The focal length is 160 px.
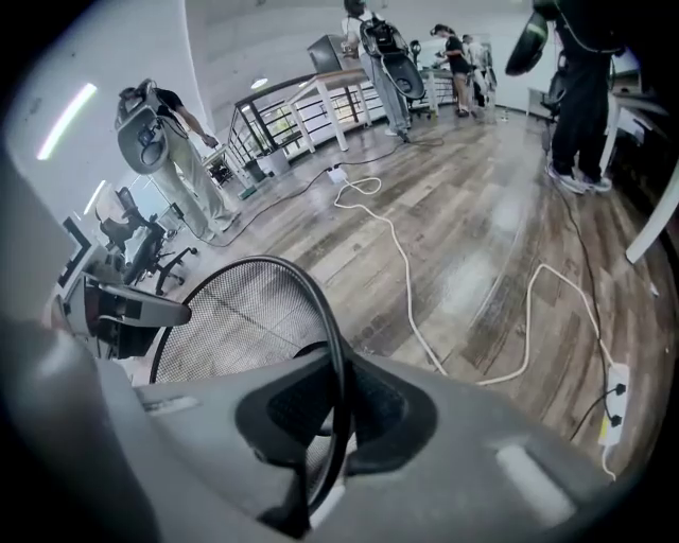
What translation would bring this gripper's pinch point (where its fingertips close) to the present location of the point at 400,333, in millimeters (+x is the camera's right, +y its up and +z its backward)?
(156, -96, -264)

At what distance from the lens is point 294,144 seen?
1855 mm

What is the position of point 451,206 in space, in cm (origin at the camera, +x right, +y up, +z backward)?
(45.0, 27.4, -54.6)

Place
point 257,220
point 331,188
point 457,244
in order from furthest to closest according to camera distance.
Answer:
point 257,220 > point 331,188 > point 457,244

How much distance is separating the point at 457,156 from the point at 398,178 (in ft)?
1.668

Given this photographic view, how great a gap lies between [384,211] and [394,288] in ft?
1.232

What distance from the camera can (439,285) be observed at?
401 millimetres

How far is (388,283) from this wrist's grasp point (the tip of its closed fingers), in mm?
383

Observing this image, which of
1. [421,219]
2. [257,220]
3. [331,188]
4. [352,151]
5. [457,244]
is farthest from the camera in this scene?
[352,151]

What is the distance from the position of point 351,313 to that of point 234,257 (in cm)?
84.7

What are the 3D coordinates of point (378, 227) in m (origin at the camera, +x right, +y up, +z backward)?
(0.148, 0.182, -0.607)

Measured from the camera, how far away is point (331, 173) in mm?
1038

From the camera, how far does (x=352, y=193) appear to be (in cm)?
82.3

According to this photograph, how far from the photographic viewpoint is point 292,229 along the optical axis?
812mm

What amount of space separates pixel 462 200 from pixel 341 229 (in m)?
0.537

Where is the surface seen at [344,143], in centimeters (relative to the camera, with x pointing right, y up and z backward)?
(3.8, 131.4, -135.8)

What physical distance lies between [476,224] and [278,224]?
3.221 feet

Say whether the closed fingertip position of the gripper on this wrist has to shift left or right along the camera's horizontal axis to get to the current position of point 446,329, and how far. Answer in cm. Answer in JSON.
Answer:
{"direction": "right", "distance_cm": 26.3}

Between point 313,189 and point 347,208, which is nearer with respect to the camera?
point 347,208

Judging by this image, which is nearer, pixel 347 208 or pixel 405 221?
pixel 405 221

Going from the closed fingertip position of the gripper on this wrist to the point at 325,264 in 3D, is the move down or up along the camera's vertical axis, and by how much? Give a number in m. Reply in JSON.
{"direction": "up", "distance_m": 0.087}

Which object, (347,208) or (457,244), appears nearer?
(457,244)

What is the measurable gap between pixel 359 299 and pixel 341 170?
98.4 centimetres

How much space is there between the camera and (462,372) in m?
0.271

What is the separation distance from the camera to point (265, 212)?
1107 millimetres

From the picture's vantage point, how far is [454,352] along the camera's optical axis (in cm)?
30.1

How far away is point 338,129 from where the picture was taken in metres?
1.240
